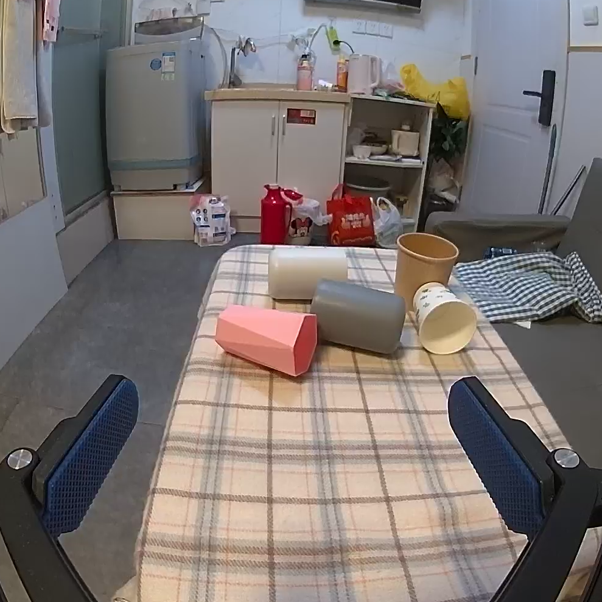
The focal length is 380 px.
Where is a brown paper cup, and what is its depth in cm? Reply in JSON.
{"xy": [417, 260], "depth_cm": 47.3}
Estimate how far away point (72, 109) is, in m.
1.425
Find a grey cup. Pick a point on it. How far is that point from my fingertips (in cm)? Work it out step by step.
Where the fingertips would meet: pixel (292, 369), depth: about 13.1 cm
Grey cup: pixel (363, 318), depth: about 40.0 cm
Ahead = object depth - fingertip depth = 40.0 - 13.1 = 26.9 cm
Right of the fingertips: about 7.5 cm
Down from the fingertips: about 1.5 cm
Distance = sqrt(ahead^2 + right^2 + down^2) = sqrt(26.9^2 + 7.5^2 + 1.5^2) = 28.0 cm
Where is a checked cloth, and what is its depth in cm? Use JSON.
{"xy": [512, 287], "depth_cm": 92.8}
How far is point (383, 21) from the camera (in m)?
1.911
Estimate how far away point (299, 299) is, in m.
0.522
